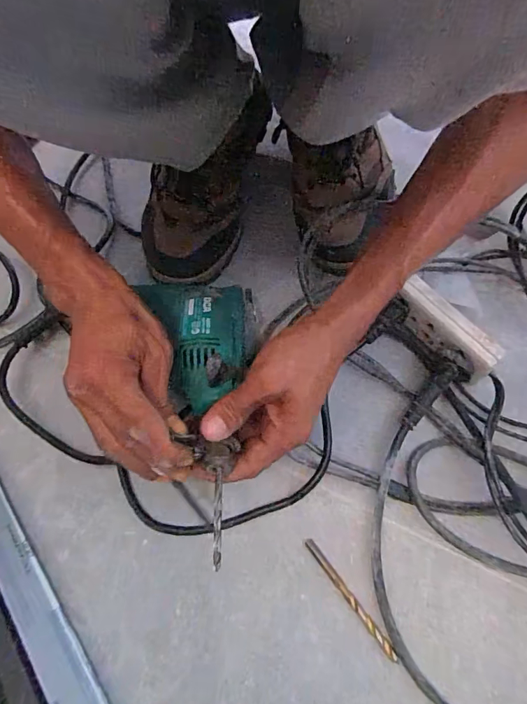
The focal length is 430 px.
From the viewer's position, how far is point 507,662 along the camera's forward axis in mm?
298

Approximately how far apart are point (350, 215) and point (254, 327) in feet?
0.461

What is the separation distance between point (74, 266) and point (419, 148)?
0.425 m

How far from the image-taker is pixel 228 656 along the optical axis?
0.306 m

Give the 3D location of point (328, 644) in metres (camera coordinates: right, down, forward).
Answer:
(0.046, 0.205, 0.305)

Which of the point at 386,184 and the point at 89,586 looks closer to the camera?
the point at 89,586

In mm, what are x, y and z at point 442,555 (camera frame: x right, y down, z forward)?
(136, 155, 329)

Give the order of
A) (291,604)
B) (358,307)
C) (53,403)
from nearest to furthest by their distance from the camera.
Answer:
(358,307) < (291,604) < (53,403)

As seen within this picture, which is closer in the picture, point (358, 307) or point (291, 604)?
point (358, 307)

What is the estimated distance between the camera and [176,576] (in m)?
0.330

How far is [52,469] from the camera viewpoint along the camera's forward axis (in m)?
0.370

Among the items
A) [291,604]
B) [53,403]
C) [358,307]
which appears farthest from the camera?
[53,403]

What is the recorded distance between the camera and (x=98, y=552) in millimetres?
339

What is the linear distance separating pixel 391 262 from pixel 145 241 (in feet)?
0.841

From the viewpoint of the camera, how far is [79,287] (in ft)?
0.964

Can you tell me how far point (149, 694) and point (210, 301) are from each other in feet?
0.937

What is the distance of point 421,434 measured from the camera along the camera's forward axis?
0.365m

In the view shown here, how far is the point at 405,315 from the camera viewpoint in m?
0.385

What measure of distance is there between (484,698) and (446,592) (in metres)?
0.063

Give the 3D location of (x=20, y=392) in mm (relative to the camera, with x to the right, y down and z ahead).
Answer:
(-223, 38, 398)

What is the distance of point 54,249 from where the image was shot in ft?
0.959

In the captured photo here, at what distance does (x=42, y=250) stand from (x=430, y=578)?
365 mm

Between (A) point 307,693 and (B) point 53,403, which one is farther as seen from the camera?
(B) point 53,403
